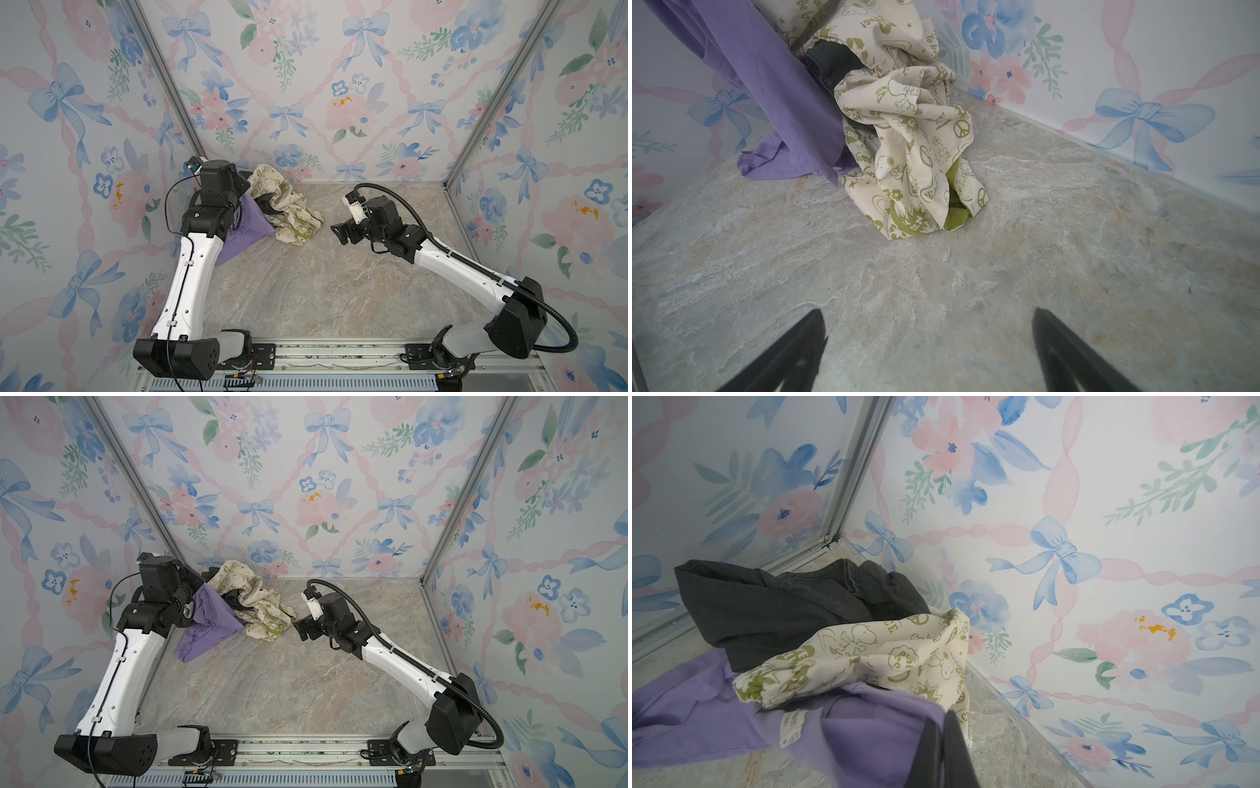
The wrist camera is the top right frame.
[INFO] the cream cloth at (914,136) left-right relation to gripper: Left.
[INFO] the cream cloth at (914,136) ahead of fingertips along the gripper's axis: 227 mm.
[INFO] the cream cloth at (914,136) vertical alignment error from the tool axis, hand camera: Up 24 mm.
